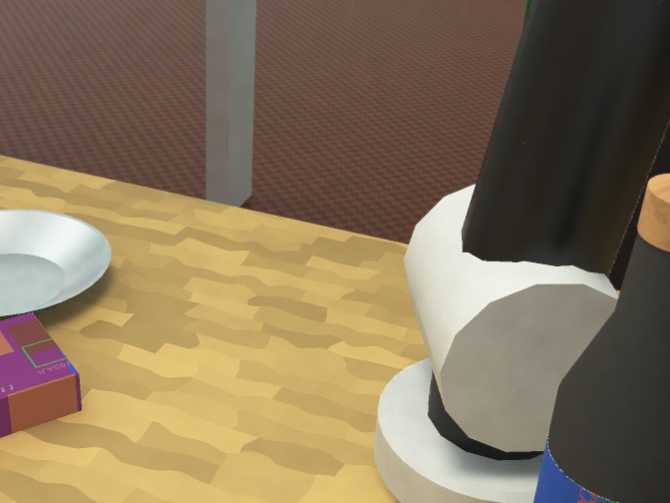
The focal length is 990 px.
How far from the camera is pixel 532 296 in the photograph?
44.1 cm

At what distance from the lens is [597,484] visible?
37.2 centimetres

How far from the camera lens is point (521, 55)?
1.447 feet

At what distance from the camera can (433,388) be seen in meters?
0.526

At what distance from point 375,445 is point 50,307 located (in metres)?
0.249

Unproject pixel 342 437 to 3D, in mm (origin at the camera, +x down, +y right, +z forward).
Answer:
(107, 4, 570)

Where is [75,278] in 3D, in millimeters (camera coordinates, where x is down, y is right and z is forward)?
(19, -180, 687)

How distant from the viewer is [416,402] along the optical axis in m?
0.546

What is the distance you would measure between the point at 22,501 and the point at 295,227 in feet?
1.131

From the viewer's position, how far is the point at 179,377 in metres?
0.610

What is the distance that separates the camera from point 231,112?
2.348 metres

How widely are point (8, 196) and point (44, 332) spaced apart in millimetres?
250

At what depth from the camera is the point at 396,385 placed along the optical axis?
1.834ft

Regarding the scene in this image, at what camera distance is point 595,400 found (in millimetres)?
366

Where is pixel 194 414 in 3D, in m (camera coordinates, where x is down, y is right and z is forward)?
(0.096, -0.082, 0.580)

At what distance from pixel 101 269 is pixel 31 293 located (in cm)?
5.1
